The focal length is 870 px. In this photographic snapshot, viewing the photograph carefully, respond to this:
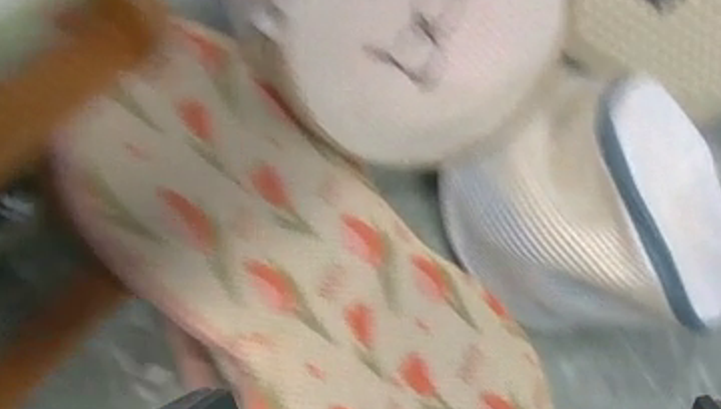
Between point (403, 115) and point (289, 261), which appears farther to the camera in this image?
point (403, 115)

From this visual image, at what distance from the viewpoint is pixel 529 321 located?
0.516 meters

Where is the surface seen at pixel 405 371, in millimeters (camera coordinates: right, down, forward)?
(24, 85, 433)

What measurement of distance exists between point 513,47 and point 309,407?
218mm

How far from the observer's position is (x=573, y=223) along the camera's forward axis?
1.466 ft

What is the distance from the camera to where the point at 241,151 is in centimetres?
42.7

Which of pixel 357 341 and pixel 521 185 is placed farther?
pixel 521 185

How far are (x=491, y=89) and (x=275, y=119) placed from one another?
0.383 ft

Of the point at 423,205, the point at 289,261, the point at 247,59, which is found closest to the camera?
the point at 289,261

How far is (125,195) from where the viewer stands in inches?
14.57

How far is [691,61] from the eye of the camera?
0.603m

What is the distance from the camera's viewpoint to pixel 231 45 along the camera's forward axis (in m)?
0.460

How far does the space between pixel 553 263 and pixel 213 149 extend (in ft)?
0.595

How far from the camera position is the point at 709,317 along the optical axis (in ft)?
1.545

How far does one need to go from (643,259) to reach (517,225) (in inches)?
2.79

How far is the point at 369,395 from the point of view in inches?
16.15

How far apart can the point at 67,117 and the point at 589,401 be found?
373 millimetres

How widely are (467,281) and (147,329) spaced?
170 millimetres

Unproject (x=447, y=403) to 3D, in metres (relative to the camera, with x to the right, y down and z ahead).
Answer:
(0.046, 0.103, 0.438)

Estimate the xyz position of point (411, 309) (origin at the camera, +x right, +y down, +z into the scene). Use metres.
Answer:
(0.027, 0.055, 0.445)

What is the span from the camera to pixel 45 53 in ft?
0.923

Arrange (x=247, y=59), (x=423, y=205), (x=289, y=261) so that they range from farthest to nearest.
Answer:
(x=423, y=205) > (x=247, y=59) > (x=289, y=261)
